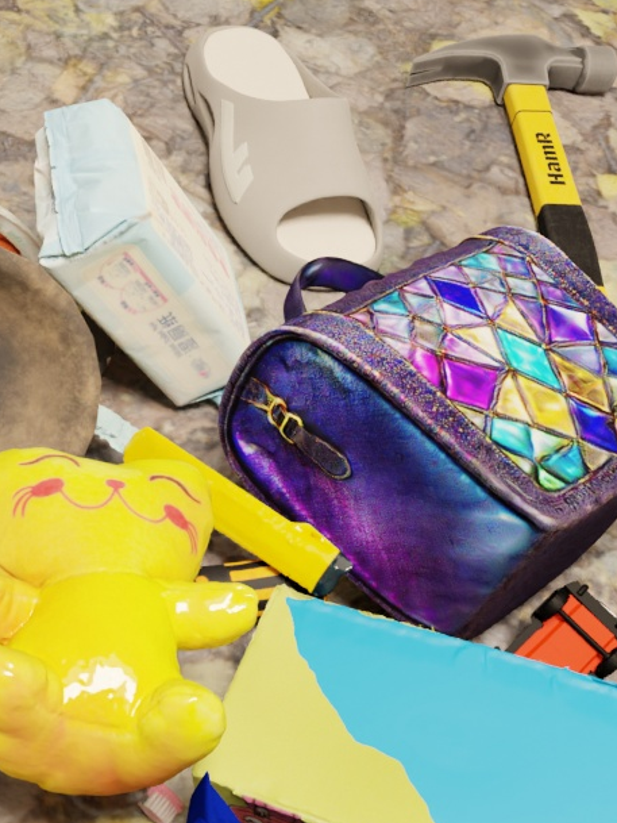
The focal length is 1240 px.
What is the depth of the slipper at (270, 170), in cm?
88.1
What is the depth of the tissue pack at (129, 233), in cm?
73.6
